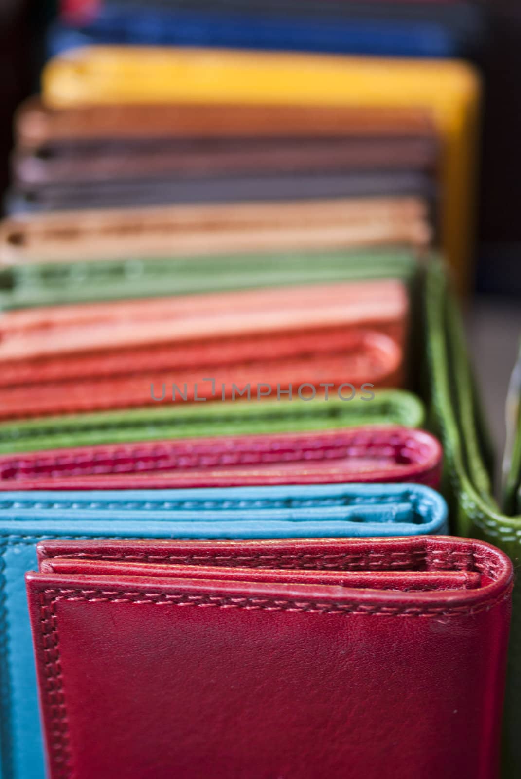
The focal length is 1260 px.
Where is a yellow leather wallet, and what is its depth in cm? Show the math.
Pixel: (292, 89)
Edge pixels: (55, 58), (473, 136)
Apparent size = √((473 - 55)² + (136 - 58)²) = 425 px
True size ≈ 11.9 cm
Distance from the camera = focal length × true size / apparent size = 1260 × 11.9 / 425 = 35.3 cm
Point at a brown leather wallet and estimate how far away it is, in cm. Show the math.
Pixel: (212, 122)
Edge pixels: (15, 122), (430, 122)
Apparent size = 430 - 15 = 415 px
True size ≈ 10.9 cm
Distance from the camera = focal length × true size / apparent size = 1260 × 10.9 / 415 = 33.1 cm
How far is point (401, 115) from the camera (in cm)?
33.1
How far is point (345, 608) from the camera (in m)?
0.22
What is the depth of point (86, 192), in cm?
31.6
